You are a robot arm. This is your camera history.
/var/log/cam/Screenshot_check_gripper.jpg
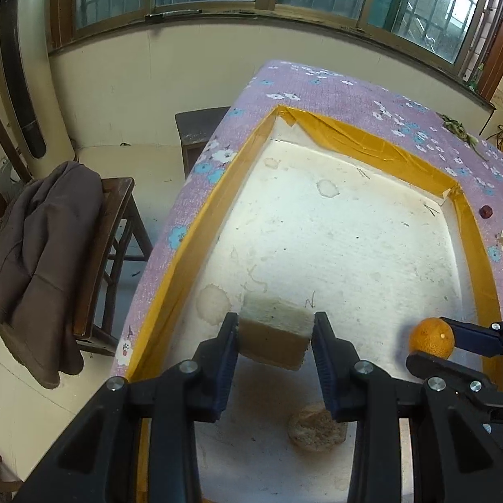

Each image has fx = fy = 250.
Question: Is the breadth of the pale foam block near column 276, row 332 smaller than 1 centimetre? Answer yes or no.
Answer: No

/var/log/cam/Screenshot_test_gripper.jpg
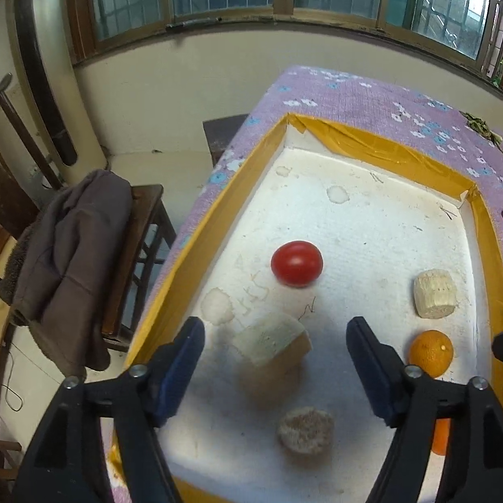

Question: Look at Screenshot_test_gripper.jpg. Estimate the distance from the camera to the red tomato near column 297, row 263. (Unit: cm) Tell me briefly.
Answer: Its depth is about 15 centimetres.

